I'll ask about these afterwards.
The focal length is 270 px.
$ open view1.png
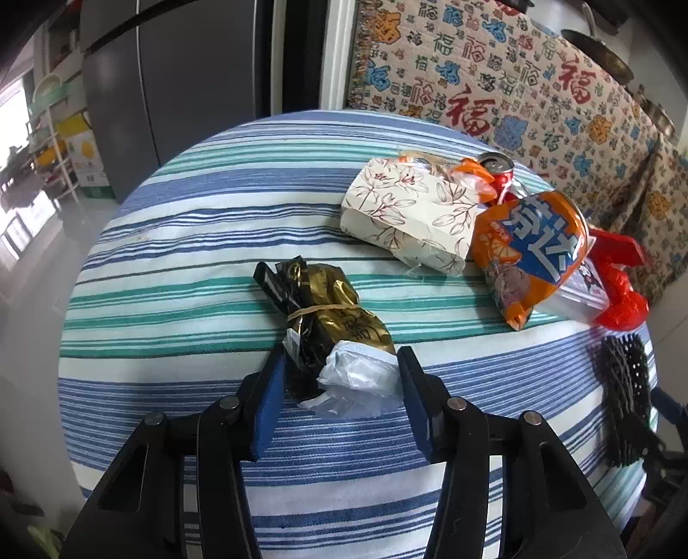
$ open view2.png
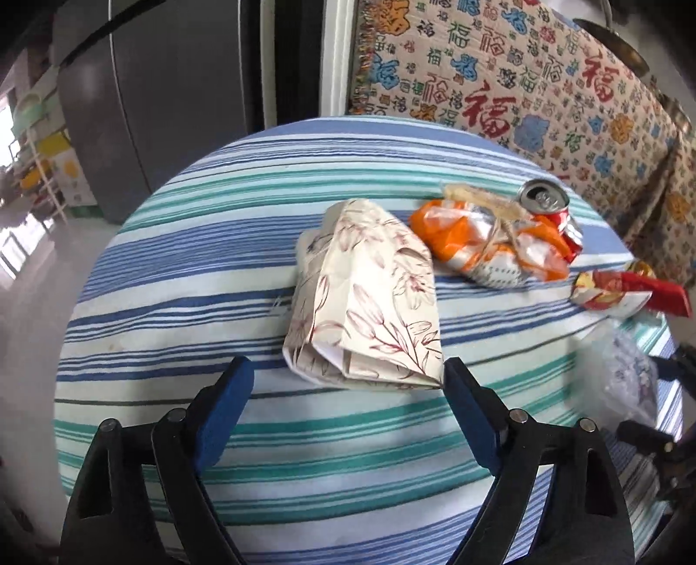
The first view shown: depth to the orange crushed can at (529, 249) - 13.1 cm
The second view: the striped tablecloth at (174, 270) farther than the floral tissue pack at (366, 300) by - 5.6 cm
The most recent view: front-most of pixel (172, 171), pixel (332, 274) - pixel (332, 274)
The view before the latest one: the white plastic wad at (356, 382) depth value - 9.8 cm
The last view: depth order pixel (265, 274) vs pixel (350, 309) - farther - pixel (265, 274)
